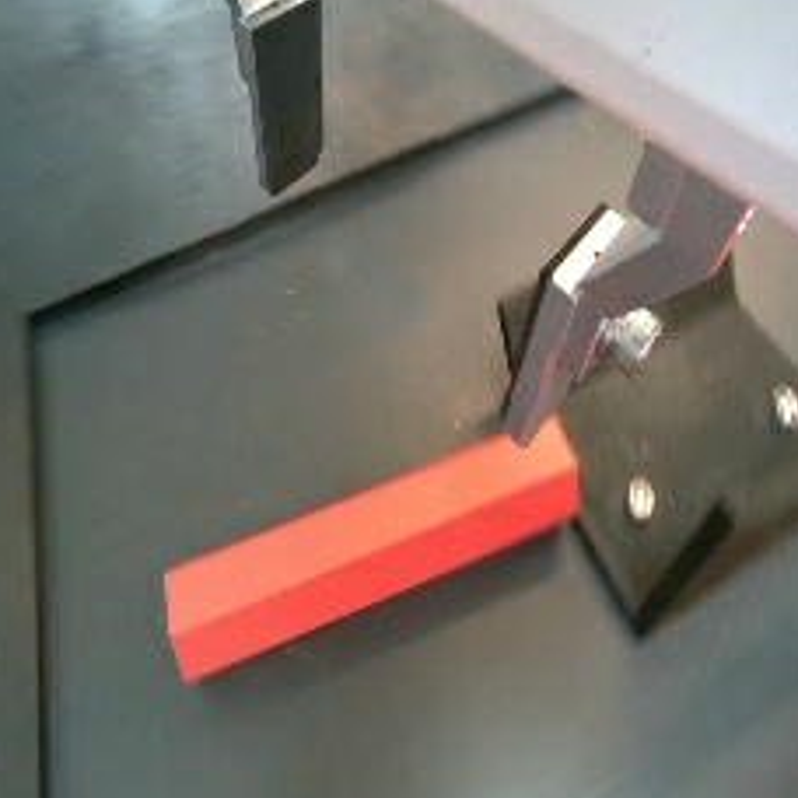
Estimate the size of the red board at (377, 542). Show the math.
Real size ~ 14.9 cm
Edge pixels: (169, 631), (574, 458)
Size in pixels = sqrt((574 - 169)**2 + (631 - 458)**2) = 440 px
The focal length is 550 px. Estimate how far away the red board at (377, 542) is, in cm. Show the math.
Depth = focal length * real size / size in pixels = 550 * 14.9 / 440 = 18.6 cm
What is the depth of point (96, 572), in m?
0.223
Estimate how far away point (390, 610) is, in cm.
20.9
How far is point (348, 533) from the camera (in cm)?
19.3
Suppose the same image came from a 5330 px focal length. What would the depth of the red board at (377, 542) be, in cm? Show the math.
Depth = focal length * real size / size in pixels = 5330 * 14.9 / 440 = 180.5 cm
